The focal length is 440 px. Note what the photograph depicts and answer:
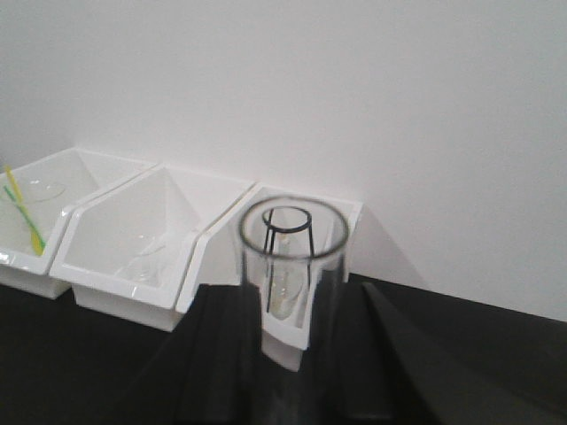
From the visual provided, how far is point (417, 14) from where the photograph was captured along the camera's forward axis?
504mm

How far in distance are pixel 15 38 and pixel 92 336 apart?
481 millimetres

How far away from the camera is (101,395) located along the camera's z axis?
417mm

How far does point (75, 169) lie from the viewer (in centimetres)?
69.2

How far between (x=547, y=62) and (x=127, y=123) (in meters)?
0.558

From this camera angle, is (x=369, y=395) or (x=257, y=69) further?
(x=257, y=69)

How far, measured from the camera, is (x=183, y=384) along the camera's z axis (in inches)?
2.95

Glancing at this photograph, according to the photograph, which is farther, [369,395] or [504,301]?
[504,301]

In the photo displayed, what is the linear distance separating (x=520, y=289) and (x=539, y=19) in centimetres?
33.4

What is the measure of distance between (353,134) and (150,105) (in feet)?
0.989

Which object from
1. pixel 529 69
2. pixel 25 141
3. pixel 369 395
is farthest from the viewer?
pixel 25 141

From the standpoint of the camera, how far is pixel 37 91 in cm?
69.7

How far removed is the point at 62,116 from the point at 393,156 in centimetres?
51.5

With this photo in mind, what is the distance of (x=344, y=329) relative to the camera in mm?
93

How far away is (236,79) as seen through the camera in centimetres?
59.4

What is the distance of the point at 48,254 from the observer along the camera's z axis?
1.641 feet

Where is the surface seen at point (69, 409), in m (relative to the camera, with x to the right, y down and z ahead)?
(-0.194, 0.192, 0.401)

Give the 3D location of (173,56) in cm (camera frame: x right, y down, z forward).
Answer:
(-15.2, -19.6, 60.9)

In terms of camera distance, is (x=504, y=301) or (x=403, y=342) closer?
(x=403, y=342)

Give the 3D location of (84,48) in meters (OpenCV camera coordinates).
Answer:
(-0.289, -0.219, 0.645)

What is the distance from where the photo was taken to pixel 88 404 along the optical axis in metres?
0.407

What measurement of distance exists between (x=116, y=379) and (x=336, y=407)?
42.5 centimetres

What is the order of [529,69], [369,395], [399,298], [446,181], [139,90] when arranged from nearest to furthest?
[369,395]
[529,69]
[446,181]
[399,298]
[139,90]
